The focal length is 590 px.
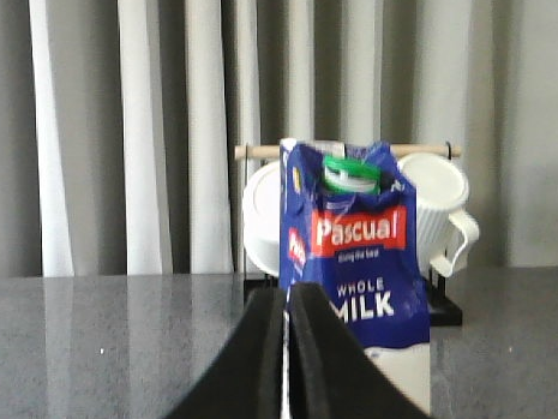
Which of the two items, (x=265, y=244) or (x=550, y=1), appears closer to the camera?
(x=265, y=244)

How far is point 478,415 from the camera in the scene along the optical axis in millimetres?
431

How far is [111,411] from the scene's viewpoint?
1.465 ft

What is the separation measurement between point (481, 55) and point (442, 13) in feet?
0.279

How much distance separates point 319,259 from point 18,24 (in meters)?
0.660

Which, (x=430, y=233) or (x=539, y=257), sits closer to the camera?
(x=430, y=233)

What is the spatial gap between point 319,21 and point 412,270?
538 mm

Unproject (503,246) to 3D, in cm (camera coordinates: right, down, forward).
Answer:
(31.5, 5.2, 82.9)

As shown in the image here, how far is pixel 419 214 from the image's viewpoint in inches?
21.62

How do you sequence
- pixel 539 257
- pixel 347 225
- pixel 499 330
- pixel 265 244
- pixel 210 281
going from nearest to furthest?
pixel 347 225 < pixel 265 244 < pixel 499 330 < pixel 210 281 < pixel 539 257

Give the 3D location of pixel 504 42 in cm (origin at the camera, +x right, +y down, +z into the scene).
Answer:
(30.5, -22.5, 78.6)

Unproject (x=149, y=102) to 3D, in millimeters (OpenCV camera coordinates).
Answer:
(-162, -134, 740)

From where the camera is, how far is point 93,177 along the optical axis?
77.6 centimetres

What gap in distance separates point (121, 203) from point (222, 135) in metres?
0.171

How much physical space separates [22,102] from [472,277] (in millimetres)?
624

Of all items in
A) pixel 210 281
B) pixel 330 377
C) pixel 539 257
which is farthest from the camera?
pixel 539 257

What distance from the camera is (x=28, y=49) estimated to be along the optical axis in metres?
0.778

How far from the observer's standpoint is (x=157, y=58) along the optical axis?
0.738 m

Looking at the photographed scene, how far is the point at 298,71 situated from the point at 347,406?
27.34 inches

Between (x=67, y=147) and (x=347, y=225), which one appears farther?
(x=67, y=147)

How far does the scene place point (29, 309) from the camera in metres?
0.655

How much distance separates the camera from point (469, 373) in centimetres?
49.6

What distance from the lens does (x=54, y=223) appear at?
30.25 inches
